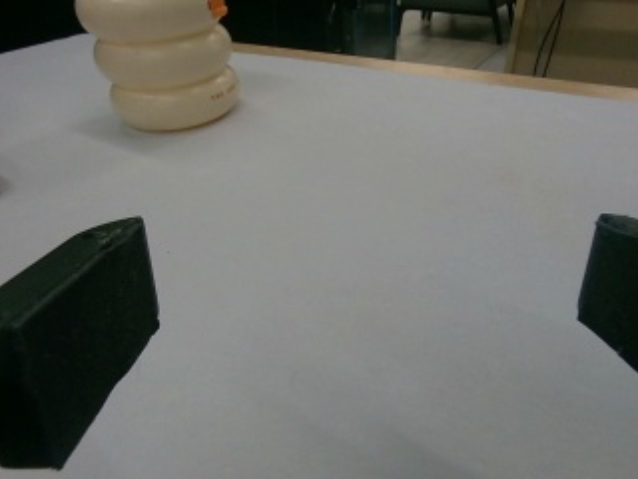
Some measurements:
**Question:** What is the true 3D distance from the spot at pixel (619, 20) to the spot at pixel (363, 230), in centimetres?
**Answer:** around 140.4 centimeters

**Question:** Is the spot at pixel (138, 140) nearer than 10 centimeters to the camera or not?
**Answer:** no

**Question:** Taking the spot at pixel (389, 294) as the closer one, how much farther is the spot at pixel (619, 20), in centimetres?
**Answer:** around 99.5 centimeters

